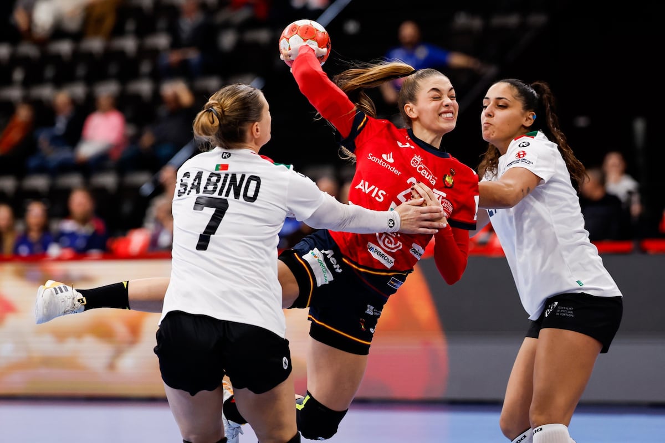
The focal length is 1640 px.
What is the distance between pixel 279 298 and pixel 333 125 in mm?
1713

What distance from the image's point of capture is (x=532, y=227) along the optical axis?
802cm

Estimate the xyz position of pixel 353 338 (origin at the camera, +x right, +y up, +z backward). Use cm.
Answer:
(11, -60, -839)

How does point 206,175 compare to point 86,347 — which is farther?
point 86,347

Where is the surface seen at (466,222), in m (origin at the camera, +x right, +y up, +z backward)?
(0.67, -0.01, -8.14)

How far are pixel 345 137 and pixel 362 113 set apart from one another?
0.49 ft

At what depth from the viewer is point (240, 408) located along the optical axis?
670 centimetres

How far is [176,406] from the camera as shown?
6.63 metres

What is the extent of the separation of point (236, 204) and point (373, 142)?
5.93 feet

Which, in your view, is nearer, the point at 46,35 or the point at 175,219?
the point at 175,219

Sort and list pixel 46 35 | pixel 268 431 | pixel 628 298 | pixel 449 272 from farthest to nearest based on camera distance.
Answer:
pixel 46 35 → pixel 628 298 → pixel 449 272 → pixel 268 431

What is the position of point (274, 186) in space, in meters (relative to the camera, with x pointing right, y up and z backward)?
(-0.24, 0.14, -6.62)

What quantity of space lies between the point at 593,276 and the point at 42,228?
10.5 metres

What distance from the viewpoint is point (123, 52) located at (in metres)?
24.6

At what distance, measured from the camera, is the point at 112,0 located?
2580cm

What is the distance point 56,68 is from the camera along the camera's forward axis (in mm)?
25359

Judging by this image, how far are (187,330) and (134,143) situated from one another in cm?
1582

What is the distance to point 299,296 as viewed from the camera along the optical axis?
819 centimetres

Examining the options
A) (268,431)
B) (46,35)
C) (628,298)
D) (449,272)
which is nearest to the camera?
(268,431)

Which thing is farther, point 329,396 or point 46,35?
point 46,35

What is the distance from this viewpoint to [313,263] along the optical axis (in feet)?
26.9

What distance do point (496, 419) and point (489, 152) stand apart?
3.96m

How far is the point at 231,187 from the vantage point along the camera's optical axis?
6582 millimetres
